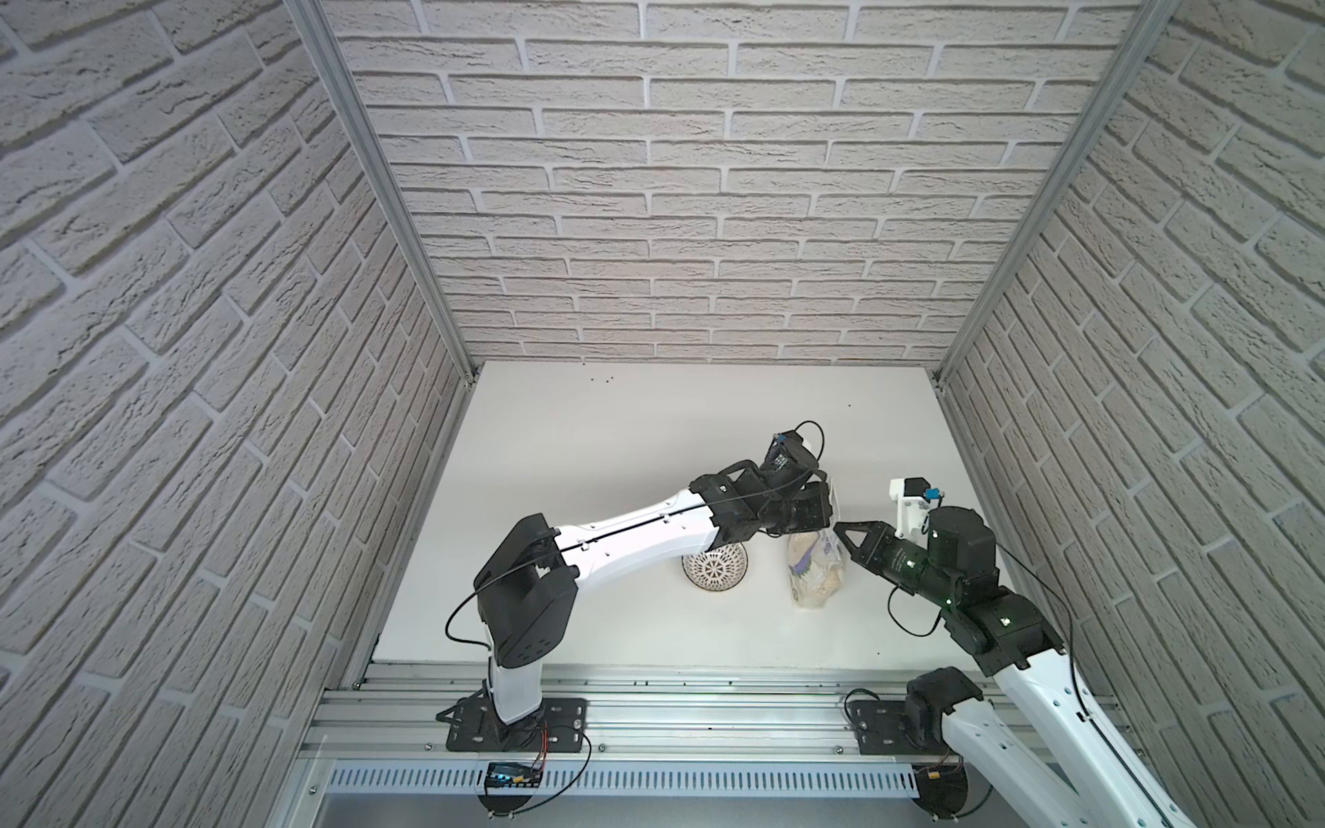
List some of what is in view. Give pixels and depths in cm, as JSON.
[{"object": "white slotted cable duct", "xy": [426, 779], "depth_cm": 71.0}, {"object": "green circuit board", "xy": [513, 775], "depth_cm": 72.5}, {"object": "black round connector box", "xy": [940, 786], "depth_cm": 70.8}]
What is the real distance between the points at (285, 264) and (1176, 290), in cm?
120.9
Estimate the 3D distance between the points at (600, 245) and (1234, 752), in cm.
119.3
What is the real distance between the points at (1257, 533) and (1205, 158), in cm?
47.3
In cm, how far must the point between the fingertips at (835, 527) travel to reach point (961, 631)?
24.1
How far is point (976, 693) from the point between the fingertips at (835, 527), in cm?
26.7
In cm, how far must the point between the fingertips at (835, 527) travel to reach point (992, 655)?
27.1
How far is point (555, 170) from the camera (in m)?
0.890
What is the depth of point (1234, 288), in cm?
60.3
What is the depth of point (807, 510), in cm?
68.8
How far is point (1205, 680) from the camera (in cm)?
63.9
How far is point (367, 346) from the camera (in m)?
0.869
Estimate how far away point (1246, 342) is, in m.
0.590
